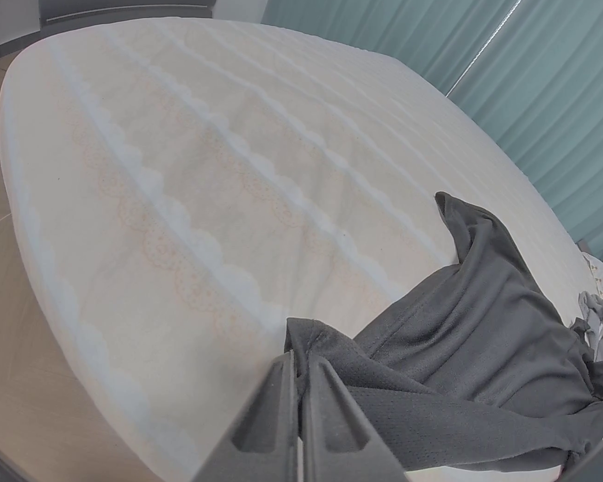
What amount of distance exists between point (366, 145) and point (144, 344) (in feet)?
0.900

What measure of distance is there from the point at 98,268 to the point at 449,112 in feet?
3.198

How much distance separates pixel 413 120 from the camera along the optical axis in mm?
398

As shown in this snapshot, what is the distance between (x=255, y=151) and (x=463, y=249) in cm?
22.1

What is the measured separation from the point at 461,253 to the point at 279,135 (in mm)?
214

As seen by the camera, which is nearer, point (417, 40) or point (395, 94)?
point (395, 94)

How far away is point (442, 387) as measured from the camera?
0.408 feet

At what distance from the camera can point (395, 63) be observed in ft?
2.907

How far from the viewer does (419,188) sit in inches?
10.12

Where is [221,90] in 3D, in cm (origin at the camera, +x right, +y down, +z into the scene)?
(-8.1, -15.3, 21.1)

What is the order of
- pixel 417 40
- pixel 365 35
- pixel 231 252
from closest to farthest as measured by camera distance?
1. pixel 231 252
2. pixel 417 40
3. pixel 365 35

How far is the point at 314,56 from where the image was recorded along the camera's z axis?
1.311ft

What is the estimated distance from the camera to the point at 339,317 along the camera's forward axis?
0.136 meters

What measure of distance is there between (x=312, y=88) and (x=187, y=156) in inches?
8.99

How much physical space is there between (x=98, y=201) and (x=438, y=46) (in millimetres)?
1756

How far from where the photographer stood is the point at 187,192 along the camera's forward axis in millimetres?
139

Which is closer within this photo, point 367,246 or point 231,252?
point 231,252

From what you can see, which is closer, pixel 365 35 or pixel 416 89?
pixel 416 89

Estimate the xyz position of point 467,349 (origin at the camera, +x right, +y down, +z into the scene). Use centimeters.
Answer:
(12.4, 8.1, 14.8)

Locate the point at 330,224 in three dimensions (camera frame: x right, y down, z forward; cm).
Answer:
(2.1, -1.2, 17.1)

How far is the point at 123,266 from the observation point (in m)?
0.104

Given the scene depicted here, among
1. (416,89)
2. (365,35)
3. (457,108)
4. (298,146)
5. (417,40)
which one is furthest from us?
(365,35)

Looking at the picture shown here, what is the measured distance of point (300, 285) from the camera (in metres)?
0.137
